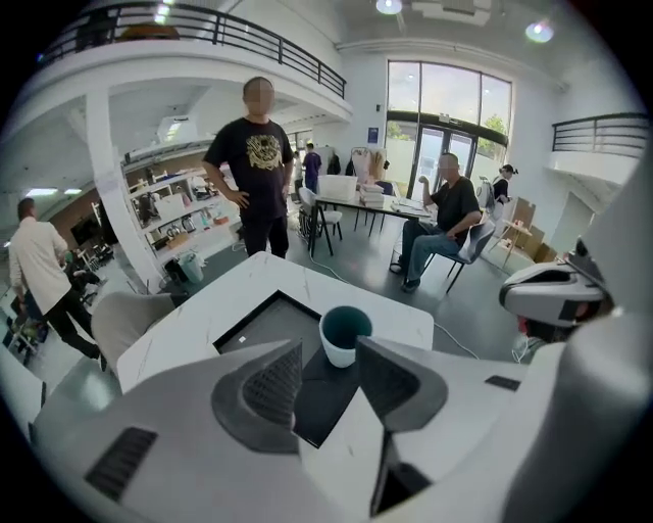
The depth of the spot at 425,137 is 318 cm.
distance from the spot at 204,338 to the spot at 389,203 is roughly 165 cm
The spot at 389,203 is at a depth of 141 cm.
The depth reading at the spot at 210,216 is 214 cm.
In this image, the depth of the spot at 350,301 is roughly 44 cm.
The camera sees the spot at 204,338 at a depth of 32 cm.
